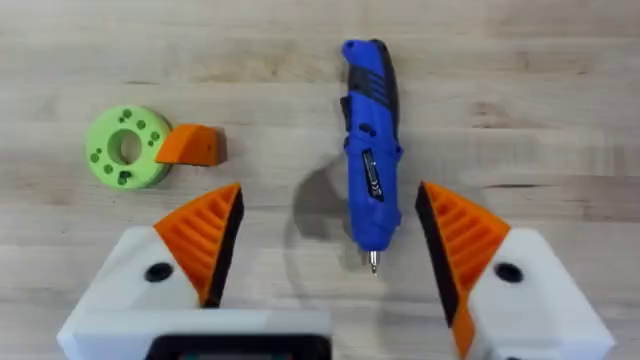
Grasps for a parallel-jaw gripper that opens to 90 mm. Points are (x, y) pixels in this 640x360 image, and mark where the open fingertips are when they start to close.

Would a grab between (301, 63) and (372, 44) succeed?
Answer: No

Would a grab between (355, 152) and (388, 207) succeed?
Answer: No

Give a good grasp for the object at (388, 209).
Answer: [[333, 148], [411, 142]]

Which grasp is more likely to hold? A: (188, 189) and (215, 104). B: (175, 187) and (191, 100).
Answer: B

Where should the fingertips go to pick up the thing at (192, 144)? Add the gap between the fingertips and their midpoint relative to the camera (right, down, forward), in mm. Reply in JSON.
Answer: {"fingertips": [[162, 127], [205, 167]], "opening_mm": 55, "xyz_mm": [-127, -25, 331]}

